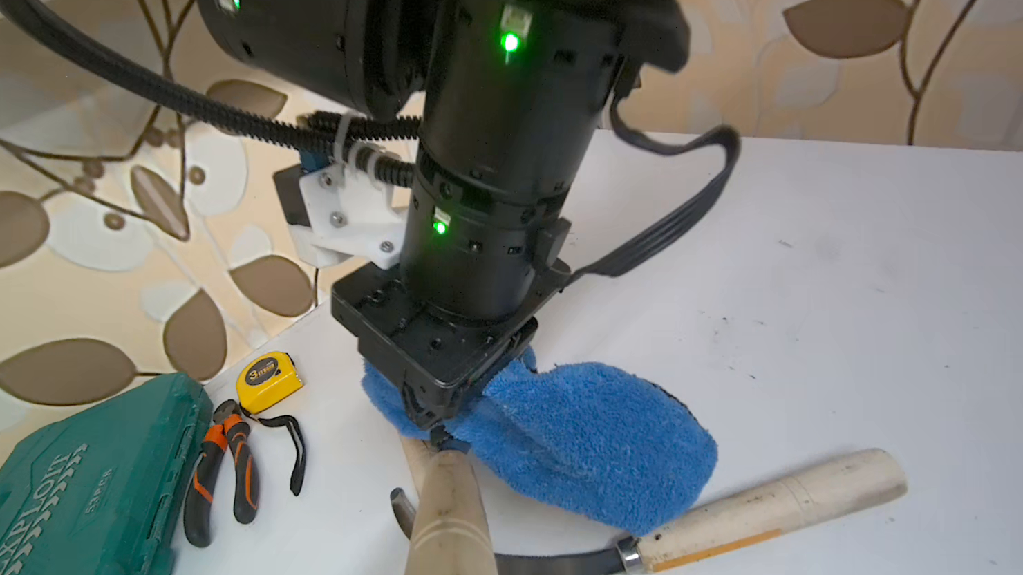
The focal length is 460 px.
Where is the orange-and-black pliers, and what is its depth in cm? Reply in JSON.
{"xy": [229, 433], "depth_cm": 41.6}
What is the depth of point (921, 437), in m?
0.244
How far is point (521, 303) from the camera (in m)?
0.191
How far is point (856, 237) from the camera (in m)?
0.358
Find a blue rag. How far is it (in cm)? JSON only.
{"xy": [585, 437], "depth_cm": 19.2}
